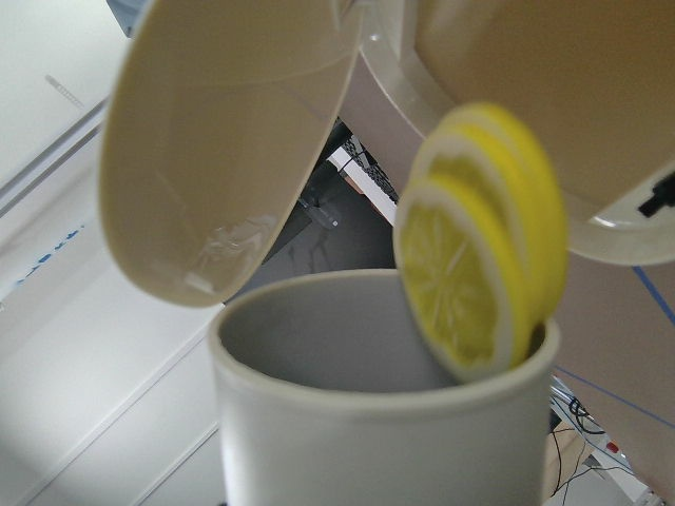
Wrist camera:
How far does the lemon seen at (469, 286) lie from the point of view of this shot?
4.8 in
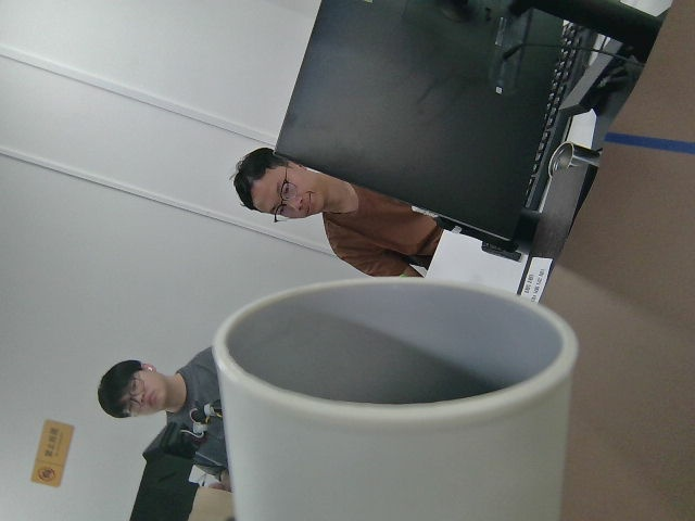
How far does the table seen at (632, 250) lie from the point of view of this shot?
18.6 in
